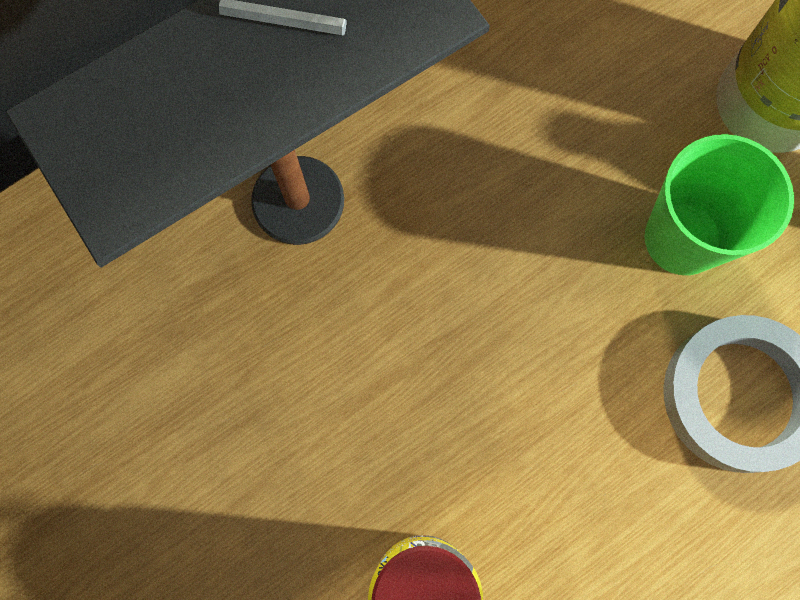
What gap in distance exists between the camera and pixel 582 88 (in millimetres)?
663

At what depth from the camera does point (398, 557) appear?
478 mm

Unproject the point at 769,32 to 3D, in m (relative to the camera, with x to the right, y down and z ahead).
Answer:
(0.246, -0.178, 0.562)

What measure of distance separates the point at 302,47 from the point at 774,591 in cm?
46.9

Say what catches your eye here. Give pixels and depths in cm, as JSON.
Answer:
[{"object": "cup", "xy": [718, 205], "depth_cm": 61.7}]

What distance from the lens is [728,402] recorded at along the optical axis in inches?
23.77

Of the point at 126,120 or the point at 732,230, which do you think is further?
the point at 732,230

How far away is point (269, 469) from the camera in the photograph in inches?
23.47

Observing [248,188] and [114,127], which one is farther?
[248,188]

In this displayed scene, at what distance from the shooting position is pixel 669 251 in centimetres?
58.5

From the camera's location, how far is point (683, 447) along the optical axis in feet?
1.958

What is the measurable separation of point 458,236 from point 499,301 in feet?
0.192

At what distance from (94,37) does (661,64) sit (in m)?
0.443

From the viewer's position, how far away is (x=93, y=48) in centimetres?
66.0

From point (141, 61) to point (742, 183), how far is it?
1.312 feet

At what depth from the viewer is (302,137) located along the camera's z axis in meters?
0.435

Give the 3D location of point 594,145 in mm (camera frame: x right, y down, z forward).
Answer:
(150, -119, 651)

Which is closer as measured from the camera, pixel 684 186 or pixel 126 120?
pixel 126 120
